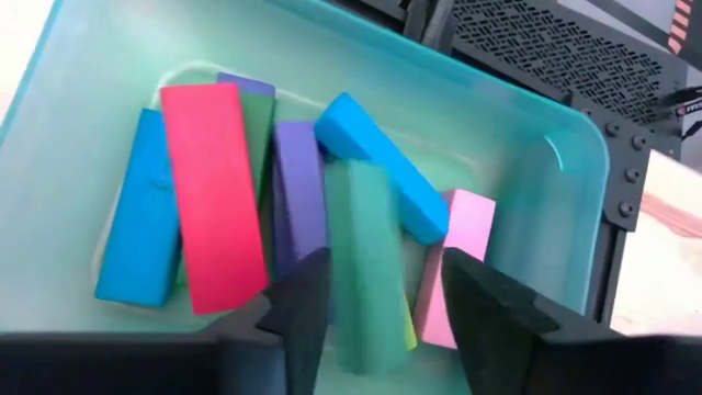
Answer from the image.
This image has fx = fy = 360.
Query: A vertical partition drawn in the image halfway between the green bar at x=373, y=263 and the blue bar at x=138, y=224 splits the picture in two. Which part holds the green bar at x=373, y=263: right or left?
Result: Right
Query: To swap the red bar at x=214, y=192 and the pink bar at x=471, y=225, which way should someone at the camera slide the pink bar at x=471, y=225, left or right?
Result: Left
Query: To close the gap between the green bar at x=373, y=263 and the red bar at x=214, y=192 by moving only the green bar at x=373, y=263, which way should the arm slide it in the image, left or right?
Result: Left
Query: If this photo were rotated 180 degrees, would the blue bar at x=138, y=224 end up left of centre?
Result: No
Query: In a camera coordinate system whose z axis points into the scene, would the red bar at x=214, y=192 sit at a higher z than the pink bar at x=471, y=225?
Result: No
